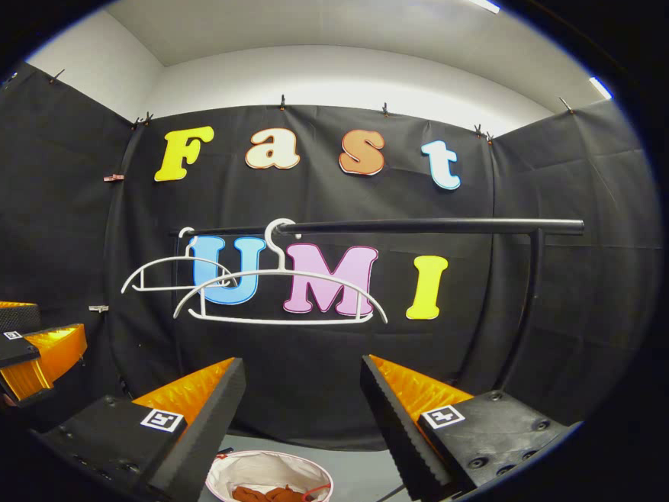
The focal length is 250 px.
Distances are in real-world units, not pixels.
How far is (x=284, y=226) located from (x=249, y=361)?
84.4 centimetres

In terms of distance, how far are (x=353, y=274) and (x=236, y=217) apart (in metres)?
0.556

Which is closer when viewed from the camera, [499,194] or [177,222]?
[177,222]

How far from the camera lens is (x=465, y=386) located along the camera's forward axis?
993 millimetres

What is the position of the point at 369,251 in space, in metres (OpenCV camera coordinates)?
(0.148, 0.002, 1.017)

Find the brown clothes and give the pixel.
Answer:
[271, 497]

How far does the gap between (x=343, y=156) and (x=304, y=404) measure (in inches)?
52.98

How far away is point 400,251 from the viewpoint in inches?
40.80

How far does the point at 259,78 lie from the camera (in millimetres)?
1060

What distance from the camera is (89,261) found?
67.7cm

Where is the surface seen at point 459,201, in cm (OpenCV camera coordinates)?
(65.1, -27.9, 111.9)

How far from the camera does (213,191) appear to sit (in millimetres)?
934

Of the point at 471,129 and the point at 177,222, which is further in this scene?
the point at 471,129

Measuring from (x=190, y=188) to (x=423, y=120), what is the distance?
1325mm

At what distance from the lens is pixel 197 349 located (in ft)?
2.933

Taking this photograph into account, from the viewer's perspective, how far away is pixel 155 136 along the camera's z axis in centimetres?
87.2

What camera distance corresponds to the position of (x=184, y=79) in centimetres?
93.6
